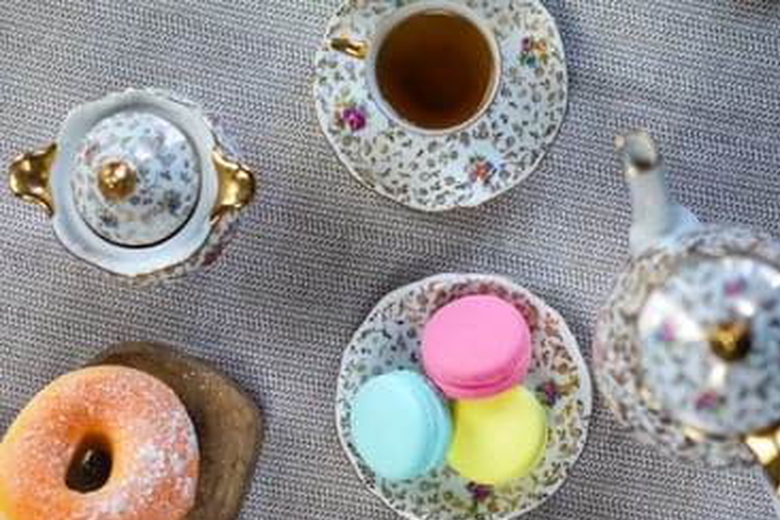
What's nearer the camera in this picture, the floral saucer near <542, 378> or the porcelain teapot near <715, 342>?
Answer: The porcelain teapot, by the look of it.
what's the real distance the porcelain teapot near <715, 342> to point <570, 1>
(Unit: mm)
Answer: I'd say 249 mm.
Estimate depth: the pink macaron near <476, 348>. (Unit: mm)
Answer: I'd say 822 mm.
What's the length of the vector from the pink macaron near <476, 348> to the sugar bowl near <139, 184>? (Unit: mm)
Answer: Best guess: 162 mm.
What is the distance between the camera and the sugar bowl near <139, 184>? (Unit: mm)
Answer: I'd say 796 mm.
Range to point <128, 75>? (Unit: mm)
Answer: Around 886 mm.
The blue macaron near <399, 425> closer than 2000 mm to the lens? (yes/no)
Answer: yes
